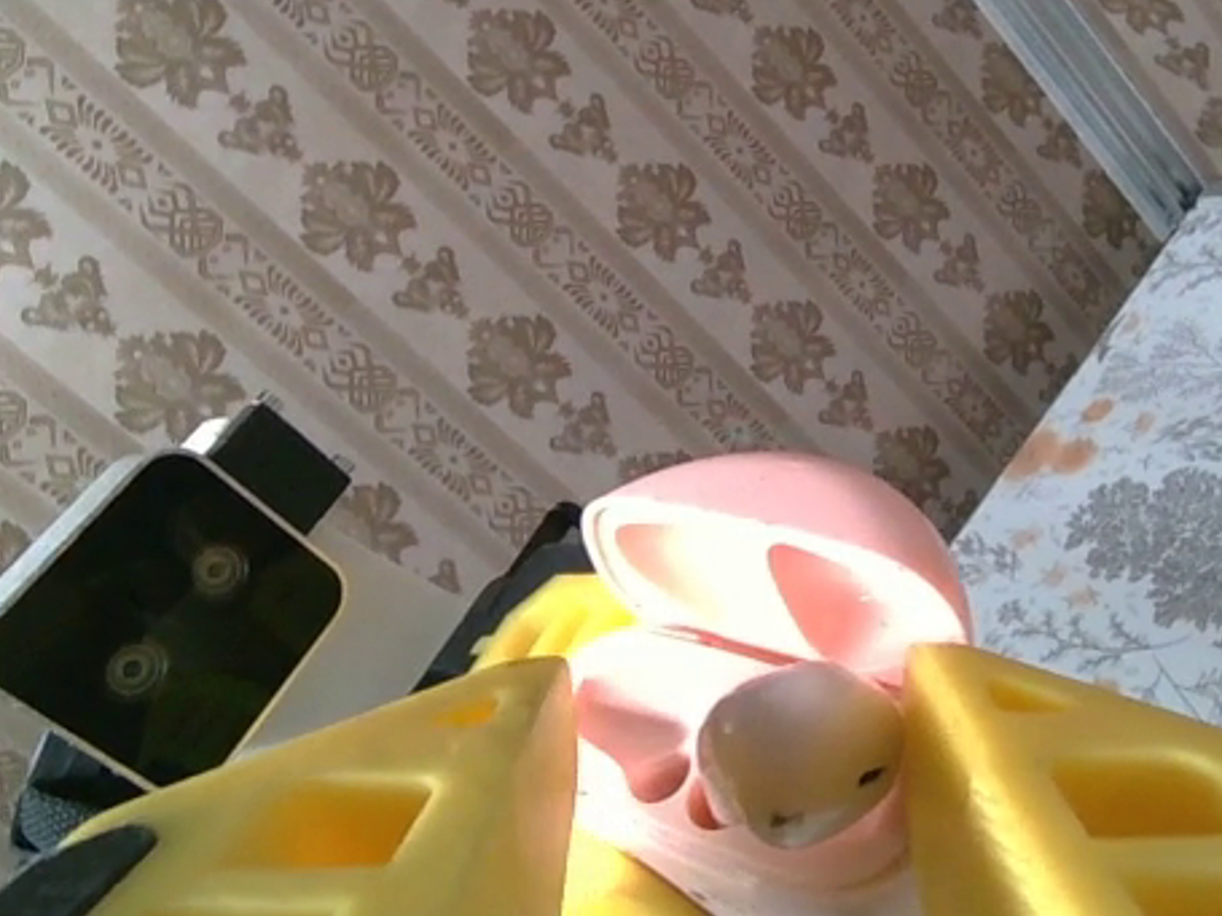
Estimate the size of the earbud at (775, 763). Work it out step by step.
Physical size ≈ 1.8 cm
Endpoints: (705, 790), (902, 716)
Size in the image = √((902 − 705)² + (790 − 716)²) = 210 px
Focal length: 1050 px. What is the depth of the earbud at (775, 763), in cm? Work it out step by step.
Depth = focal length × physical size ÷ size in the image = 1050 × 1.8 ÷ 210 = 9.0 cm
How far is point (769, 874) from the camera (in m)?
0.097
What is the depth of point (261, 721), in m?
0.164
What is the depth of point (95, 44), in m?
0.583
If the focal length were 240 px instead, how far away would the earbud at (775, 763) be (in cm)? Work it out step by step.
Depth = focal length × physical size ÷ size in the image = 240 × 1.8 ÷ 210 = 2.1 cm
